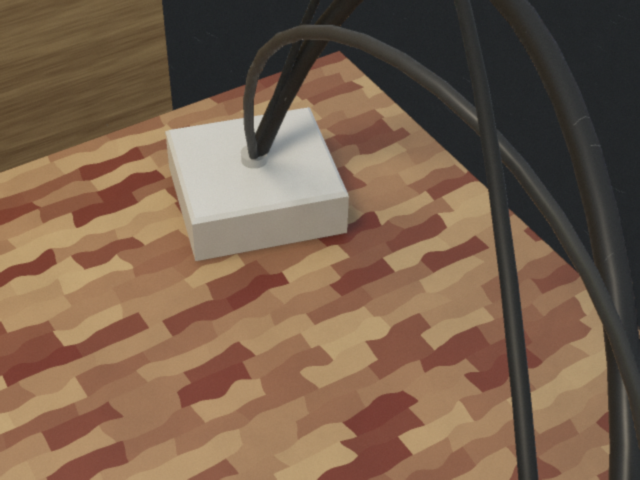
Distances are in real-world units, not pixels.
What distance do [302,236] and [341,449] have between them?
12.6cm

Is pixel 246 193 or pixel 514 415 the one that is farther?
pixel 246 193

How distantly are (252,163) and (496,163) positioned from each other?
1.001 ft

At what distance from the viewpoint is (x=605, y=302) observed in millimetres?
284

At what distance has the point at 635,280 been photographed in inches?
67.38

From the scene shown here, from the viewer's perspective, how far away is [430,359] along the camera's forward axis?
0.503m

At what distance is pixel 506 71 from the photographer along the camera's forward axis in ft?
6.865

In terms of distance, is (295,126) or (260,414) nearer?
(260,414)

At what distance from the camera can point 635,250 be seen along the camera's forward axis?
1.758m

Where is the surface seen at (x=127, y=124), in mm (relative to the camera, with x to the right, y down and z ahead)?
(-180, -108, 1012)

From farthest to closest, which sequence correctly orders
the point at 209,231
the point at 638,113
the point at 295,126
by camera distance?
1. the point at 638,113
2. the point at 295,126
3. the point at 209,231

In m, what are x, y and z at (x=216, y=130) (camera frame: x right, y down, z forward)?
(-0.055, -0.058, 0.571)

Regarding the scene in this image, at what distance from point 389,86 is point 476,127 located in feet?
5.830

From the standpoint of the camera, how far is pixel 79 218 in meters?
0.564

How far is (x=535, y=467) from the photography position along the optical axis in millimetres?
221

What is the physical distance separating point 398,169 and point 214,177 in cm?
11.0

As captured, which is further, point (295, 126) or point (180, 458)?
point (295, 126)

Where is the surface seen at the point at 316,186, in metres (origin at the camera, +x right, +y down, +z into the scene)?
(-0.002, -0.027, 0.541)

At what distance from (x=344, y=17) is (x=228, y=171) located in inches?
3.93

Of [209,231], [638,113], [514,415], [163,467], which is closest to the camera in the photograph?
[514,415]

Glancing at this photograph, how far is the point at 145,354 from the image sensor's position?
502mm

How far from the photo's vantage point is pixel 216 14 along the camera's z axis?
2210mm

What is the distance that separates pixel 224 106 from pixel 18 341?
197mm
